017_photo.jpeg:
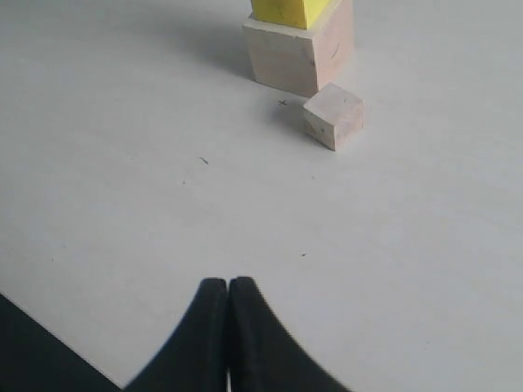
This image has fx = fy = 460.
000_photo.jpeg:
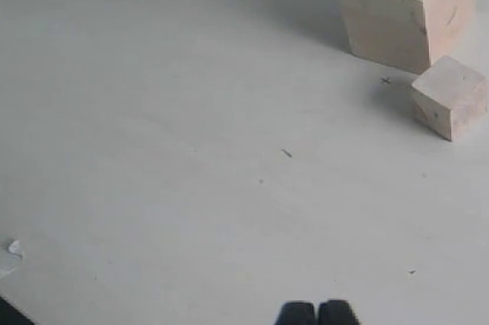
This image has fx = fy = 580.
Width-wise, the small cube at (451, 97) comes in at 54 millimetres.
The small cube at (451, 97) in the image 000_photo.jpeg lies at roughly 418 millimetres from the camera.
